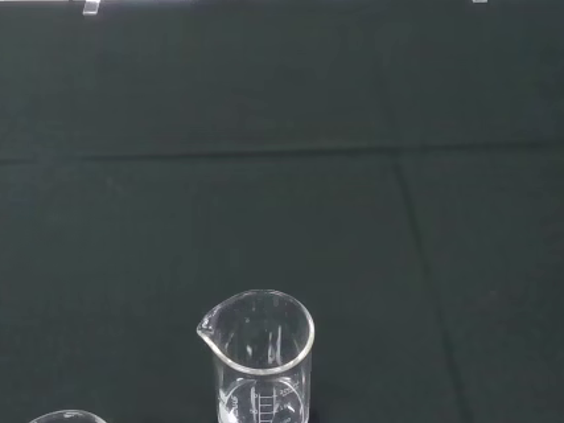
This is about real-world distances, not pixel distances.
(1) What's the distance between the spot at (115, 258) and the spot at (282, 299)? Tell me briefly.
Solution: ~0.215 m
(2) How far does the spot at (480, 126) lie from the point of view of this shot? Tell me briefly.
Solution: Depth: 0.836 m.
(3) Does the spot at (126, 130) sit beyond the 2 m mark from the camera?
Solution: No
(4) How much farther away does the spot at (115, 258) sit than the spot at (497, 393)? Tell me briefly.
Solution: 0.099 m.
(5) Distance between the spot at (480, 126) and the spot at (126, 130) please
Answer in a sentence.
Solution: I'd say 0.365 m.
